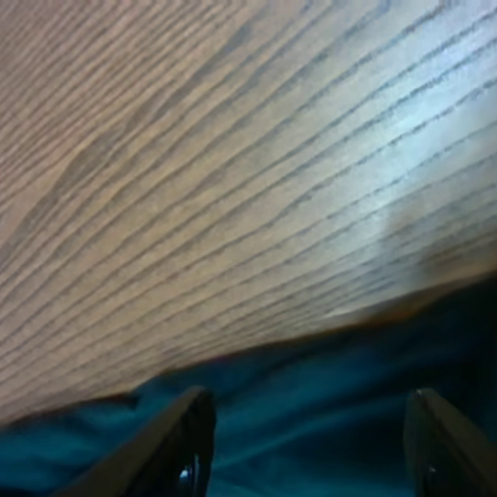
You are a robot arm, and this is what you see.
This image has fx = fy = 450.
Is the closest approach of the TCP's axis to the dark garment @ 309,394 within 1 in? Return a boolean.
false

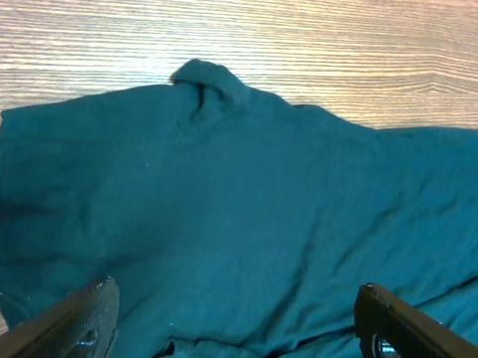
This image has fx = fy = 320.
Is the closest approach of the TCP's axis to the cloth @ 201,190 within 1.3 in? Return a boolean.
false

